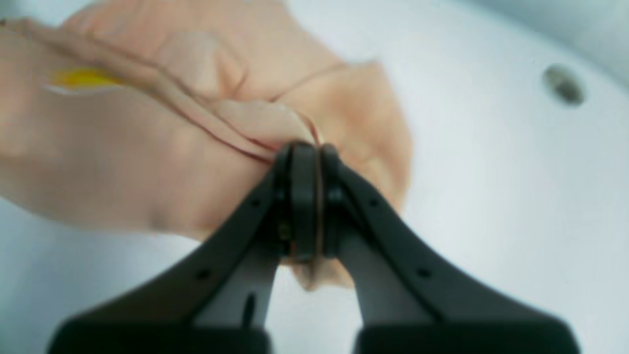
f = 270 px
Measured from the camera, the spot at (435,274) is 5.8 cm away.
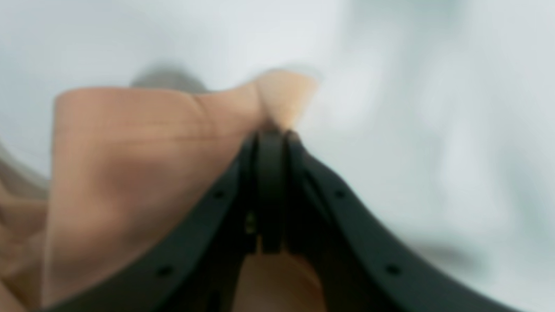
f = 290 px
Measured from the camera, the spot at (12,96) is 15.0 cm away.
